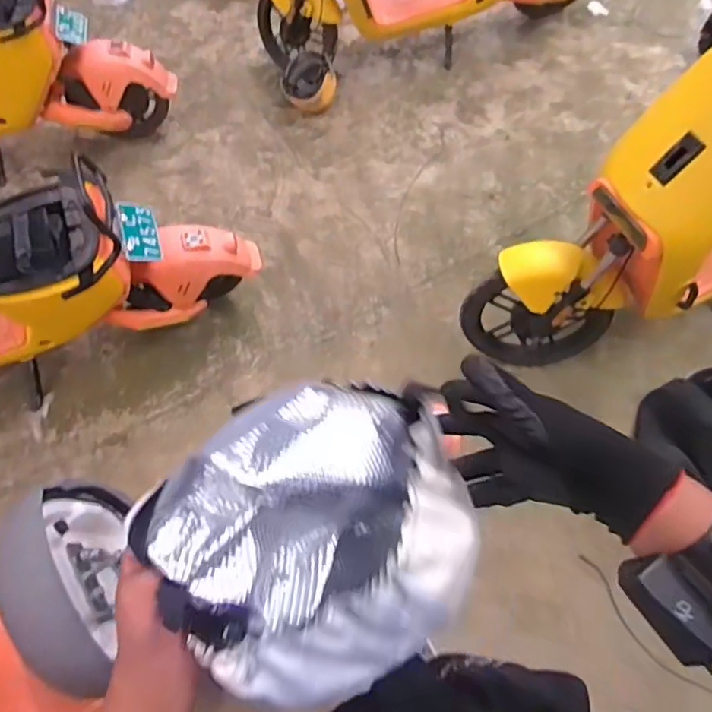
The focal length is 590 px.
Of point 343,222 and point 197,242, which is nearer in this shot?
point 197,242

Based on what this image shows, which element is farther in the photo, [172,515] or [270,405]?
[270,405]

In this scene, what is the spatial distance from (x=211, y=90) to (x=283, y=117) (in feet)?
1.217

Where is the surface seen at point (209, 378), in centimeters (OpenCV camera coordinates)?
(-43.9, 6.5, 173.4)

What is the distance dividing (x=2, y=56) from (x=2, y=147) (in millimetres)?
448

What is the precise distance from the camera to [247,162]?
2.167 meters

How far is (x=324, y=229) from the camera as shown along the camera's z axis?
2.021 meters

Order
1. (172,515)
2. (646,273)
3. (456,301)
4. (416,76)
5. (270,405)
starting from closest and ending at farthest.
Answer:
(172,515), (270,405), (646,273), (456,301), (416,76)

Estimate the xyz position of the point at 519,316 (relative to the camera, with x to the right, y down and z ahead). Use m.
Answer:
(0.424, -0.105, 1.576)

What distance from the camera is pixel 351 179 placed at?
83.84 inches

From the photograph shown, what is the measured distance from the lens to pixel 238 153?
7.198 ft

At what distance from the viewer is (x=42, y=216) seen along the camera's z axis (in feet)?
4.194

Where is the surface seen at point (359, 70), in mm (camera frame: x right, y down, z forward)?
(10, -1177, 2401)

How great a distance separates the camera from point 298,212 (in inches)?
80.50

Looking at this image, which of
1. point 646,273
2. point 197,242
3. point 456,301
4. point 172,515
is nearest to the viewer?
point 172,515

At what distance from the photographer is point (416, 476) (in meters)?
0.459

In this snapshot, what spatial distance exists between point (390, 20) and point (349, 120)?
0.420m

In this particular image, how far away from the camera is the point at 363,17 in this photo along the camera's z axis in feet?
7.158

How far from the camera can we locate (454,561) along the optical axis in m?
0.450

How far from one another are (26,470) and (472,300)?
1.304 meters

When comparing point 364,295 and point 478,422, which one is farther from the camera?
point 364,295

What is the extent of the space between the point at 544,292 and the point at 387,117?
45.51 inches

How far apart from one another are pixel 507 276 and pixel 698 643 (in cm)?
118.7
